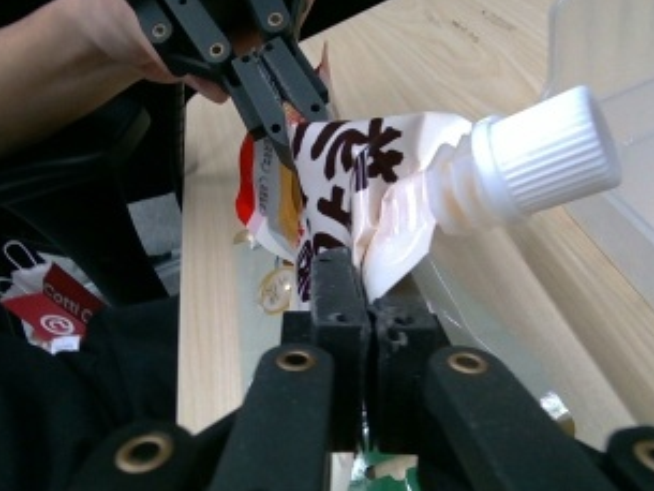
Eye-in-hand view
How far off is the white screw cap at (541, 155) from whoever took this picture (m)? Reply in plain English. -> The distance between the lens and the white screw cap at (541, 155) is 0.080 m.
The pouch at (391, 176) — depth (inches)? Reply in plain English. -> Along the camera's viewing axis, the pouch at (391, 176) is 4.3 in out.
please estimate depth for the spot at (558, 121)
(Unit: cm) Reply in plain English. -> From the lens, the spot at (558, 121) is about 8.0 cm away.
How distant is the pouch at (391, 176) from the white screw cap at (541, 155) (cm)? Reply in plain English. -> From the white screw cap at (541, 155) to the pouch at (391, 176) it is 3.6 cm.
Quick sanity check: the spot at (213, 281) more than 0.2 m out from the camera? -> Yes.
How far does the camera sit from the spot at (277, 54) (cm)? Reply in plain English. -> The distance from the camera to the spot at (277, 54) is 15.7 cm.
